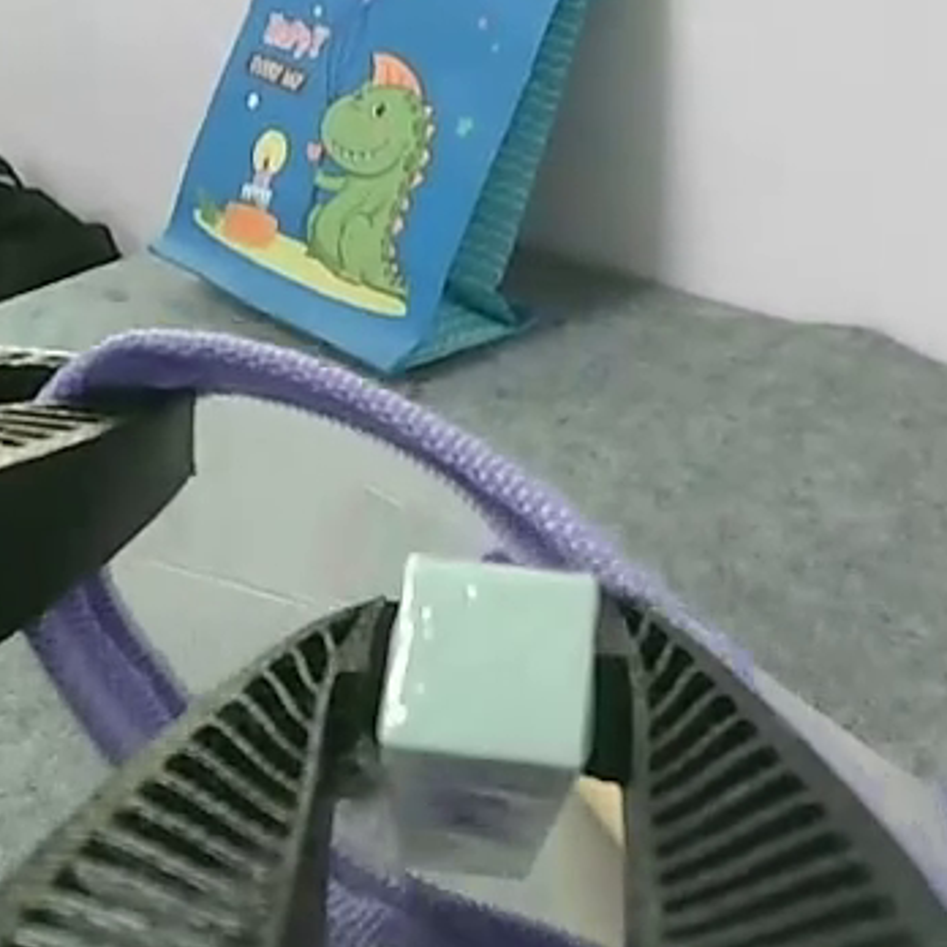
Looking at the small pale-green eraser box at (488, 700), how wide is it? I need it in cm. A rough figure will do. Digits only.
2
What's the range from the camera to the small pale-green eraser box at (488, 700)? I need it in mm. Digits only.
114
